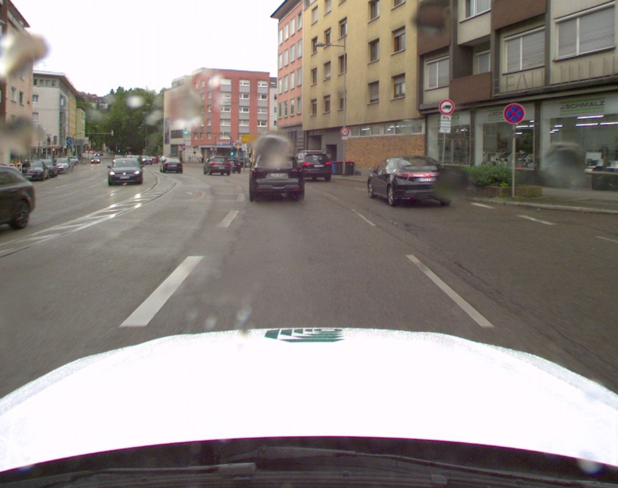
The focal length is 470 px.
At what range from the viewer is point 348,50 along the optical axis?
33.2 meters

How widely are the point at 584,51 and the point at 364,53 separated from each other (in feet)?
57.4

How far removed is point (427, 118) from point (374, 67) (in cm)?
668

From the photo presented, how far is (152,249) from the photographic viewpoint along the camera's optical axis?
781 centimetres

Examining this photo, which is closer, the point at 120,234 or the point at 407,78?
the point at 120,234

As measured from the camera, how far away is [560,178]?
17673mm

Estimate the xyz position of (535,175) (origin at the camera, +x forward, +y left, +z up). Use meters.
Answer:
(18.75, -8.97, 2.72)

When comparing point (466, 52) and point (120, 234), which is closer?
point (120, 234)

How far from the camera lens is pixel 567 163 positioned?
17840 mm

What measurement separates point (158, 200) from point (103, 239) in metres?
7.50

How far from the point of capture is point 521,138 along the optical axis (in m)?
30.6

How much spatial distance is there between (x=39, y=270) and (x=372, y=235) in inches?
212

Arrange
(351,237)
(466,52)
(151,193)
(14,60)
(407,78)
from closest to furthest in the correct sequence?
(351,237) → (151,193) → (466,52) → (407,78) → (14,60)

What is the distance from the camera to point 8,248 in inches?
318

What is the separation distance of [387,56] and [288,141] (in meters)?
23.9

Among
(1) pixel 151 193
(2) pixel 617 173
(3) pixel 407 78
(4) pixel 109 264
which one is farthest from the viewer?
(3) pixel 407 78

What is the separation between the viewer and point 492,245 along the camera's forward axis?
7804 mm

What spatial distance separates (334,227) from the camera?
991 cm

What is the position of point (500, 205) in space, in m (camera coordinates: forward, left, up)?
(12.59, -5.03, 1.05)

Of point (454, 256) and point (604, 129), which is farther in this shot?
point (604, 129)

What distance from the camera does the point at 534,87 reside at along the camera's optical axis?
17269 mm

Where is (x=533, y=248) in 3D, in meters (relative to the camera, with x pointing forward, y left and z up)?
(7.50, -3.44, -0.03)

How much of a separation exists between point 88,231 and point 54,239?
84 cm
